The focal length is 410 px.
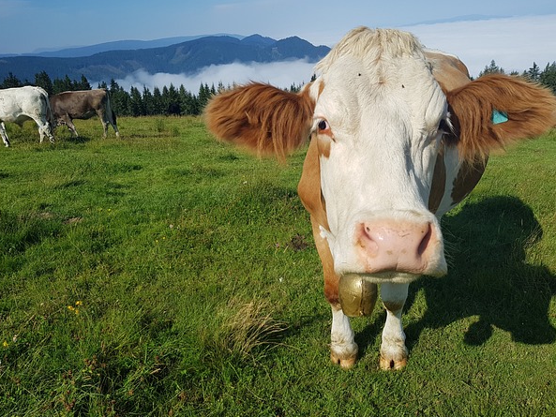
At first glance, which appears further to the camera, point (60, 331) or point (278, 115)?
point (60, 331)

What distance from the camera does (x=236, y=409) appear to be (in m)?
2.59

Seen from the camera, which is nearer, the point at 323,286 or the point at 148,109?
the point at 323,286

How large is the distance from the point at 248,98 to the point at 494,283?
3.13 m

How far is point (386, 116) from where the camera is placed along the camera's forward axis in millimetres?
1924

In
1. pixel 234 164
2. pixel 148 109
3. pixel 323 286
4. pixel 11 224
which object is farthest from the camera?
pixel 148 109

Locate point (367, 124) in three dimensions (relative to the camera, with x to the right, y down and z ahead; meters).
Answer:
(0.42, -0.40, 1.93)

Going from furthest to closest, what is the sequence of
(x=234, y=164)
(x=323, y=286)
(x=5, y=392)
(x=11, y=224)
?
(x=234, y=164) → (x=11, y=224) → (x=323, y=286) → (x=5, y=392)

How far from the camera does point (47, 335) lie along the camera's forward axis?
2982 mm

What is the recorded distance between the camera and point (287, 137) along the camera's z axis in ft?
8.03

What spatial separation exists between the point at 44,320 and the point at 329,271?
2265mm

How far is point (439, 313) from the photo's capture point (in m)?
3.73

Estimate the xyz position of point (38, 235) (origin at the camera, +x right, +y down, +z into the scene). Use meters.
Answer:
(-2.82, 0.32, 4.78)

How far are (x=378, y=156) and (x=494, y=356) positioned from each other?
90.0 inches

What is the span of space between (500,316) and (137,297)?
327 centimetres

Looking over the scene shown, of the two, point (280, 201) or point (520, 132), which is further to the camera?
point (280, 201)

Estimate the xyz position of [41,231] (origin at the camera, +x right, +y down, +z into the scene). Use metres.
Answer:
(-2.82, 0.28, 4.85)

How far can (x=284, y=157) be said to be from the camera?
2.56 metres

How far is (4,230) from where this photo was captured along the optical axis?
4.68 meters

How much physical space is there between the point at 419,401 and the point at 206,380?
1.44 m

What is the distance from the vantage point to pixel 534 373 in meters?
3.01

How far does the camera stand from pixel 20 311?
341cm

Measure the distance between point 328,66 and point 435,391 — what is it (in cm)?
230
